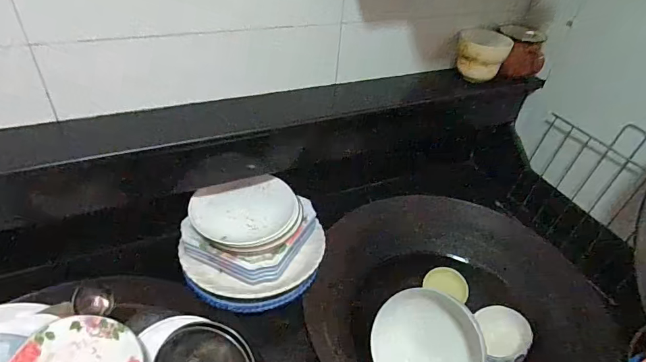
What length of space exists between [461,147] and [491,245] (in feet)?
0.745

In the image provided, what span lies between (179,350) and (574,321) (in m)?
0.686

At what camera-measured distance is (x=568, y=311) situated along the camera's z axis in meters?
0.762

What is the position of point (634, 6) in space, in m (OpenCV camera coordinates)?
(0.629, -0.352, 0.828)

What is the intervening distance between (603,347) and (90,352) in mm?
802

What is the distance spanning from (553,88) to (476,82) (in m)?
0.299

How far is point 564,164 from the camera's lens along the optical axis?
0.862m

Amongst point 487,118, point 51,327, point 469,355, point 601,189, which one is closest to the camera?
point 51,327

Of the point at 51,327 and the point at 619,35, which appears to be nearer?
the point at 51,327

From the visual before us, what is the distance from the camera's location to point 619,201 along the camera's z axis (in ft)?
2.564

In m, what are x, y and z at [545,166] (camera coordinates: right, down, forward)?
(0.490, -0.031, 0.902)

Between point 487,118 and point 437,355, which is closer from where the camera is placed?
point 437,355

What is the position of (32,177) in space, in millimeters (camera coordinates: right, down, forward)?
(-448, -5, 654)

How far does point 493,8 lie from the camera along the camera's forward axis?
819mm

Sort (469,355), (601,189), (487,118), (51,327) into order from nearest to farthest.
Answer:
(51,327) → (469,355) → (601,189) → (487,118)

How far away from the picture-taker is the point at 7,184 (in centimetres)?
63.8

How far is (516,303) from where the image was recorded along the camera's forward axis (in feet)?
2.770

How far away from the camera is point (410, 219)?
3.162 feet

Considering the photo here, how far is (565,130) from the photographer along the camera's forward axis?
2.746 ft

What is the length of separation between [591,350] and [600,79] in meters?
0.556

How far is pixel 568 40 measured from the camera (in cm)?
95.6

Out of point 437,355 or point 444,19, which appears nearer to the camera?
point 437,355

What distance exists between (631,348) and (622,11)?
0.663m
